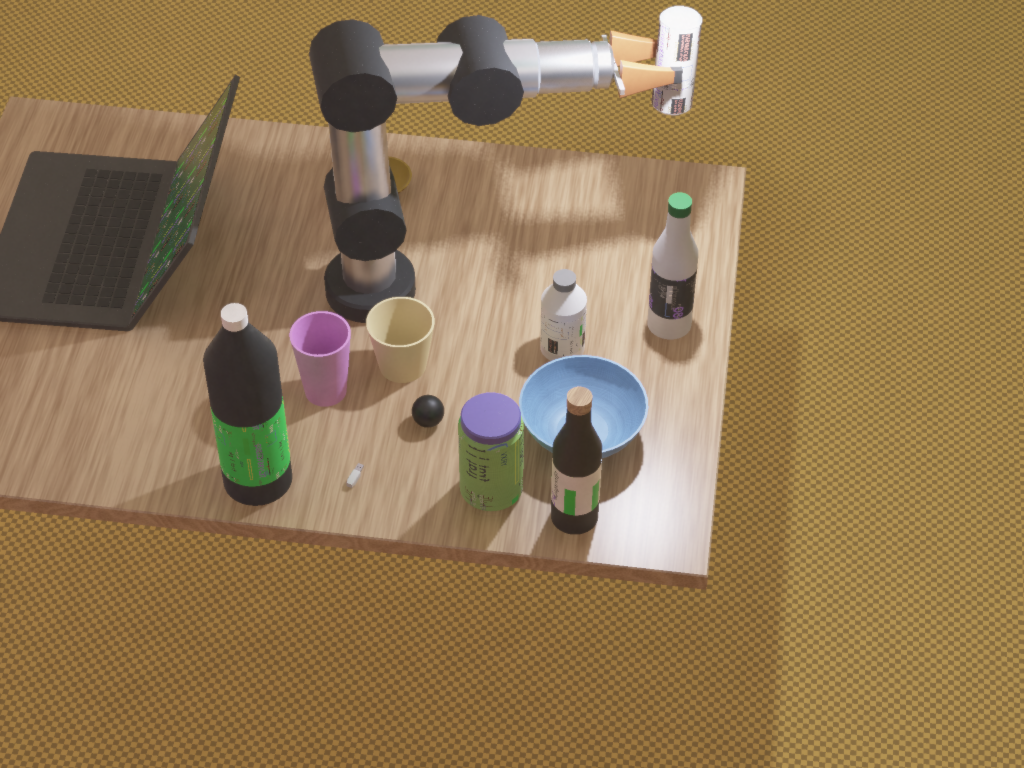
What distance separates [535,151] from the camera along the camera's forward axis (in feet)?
9.975

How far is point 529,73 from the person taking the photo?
101.92 inches

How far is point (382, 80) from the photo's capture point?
2.508 meters

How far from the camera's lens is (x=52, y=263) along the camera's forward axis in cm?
287.3

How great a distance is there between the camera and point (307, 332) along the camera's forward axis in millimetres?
2692

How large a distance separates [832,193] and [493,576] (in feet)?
3.660

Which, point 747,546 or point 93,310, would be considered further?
point 747,546

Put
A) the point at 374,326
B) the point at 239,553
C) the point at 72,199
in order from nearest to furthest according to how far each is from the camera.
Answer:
1. the point at 374,326
2. the point at 72,199
3. the point at 239,553

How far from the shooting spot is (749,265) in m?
3.896

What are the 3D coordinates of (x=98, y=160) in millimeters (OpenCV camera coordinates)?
(-598, -323, 3008)

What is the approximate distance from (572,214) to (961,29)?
1703 millimetres

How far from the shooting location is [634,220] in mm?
2948

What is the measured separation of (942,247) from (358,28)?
5.617 feet

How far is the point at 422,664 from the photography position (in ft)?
10.888

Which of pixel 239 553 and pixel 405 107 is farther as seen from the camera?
pixel 405 107

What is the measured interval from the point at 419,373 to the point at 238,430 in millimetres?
327

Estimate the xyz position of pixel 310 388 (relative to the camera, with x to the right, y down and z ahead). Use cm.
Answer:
(-26.1, 0.6, 269.6)
